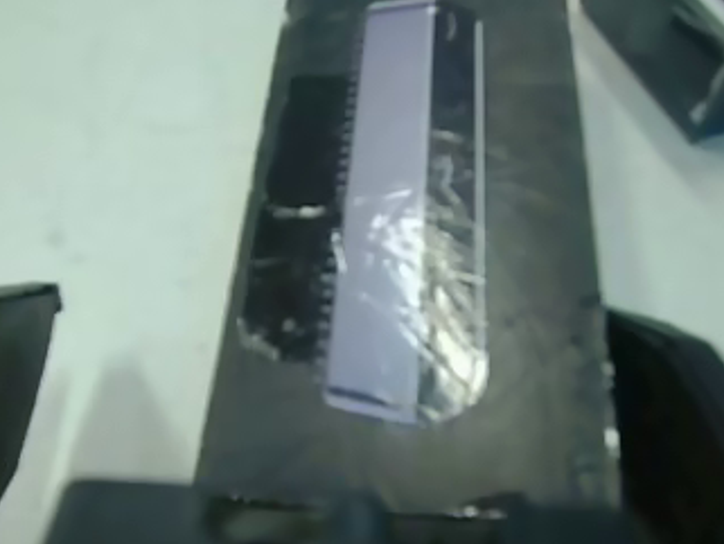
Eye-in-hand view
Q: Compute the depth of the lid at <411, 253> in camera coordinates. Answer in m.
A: 0.098 meters
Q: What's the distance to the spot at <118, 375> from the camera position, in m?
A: 0.121 meters
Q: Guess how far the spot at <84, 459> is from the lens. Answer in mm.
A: 111 millimeters
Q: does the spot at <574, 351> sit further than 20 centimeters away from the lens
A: No
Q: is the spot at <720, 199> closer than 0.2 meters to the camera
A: Yes
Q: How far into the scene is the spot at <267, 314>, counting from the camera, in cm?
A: 9.2 centimeters
